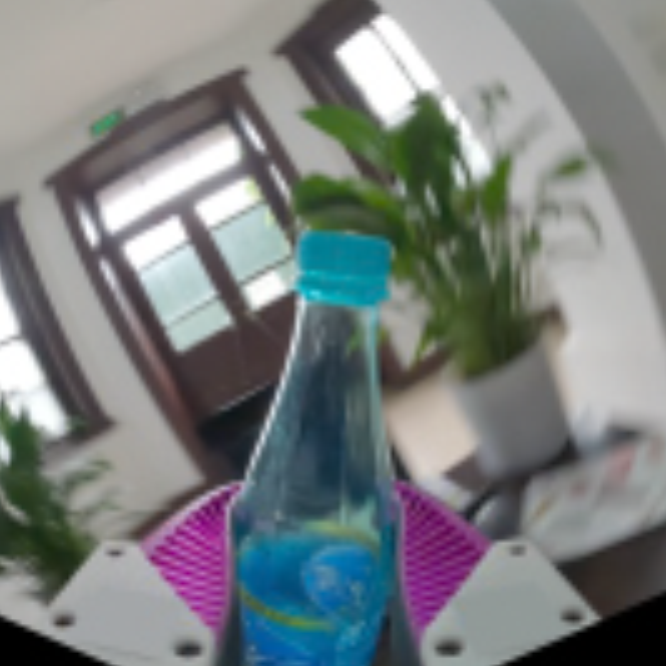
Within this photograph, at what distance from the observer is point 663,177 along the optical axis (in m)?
1.187

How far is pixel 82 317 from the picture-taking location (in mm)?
3948

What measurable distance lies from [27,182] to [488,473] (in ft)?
16.443

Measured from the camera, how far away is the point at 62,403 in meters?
3.854

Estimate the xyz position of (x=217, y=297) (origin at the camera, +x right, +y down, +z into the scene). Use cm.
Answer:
(-115.2, -34.6, 427.4)

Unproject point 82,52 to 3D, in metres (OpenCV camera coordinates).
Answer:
(-2.057, -2.310, 2.612)

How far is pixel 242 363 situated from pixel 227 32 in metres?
3.370

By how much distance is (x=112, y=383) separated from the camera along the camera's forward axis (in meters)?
4.046

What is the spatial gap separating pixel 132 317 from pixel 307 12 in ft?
12.036

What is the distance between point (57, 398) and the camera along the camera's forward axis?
3.848 meters

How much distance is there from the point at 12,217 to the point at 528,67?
190.00 inches

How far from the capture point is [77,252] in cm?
384.7

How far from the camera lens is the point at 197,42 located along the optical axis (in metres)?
3.389

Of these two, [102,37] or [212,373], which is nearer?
[102,37]

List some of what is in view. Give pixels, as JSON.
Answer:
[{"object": "bottle you see windows", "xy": [317, 503]}]

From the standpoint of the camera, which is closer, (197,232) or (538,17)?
(538,17)

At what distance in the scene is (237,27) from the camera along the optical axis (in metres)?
3.448

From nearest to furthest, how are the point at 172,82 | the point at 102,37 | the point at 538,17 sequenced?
the point at 538,17 → the point at 102,37 → the point at 172,82
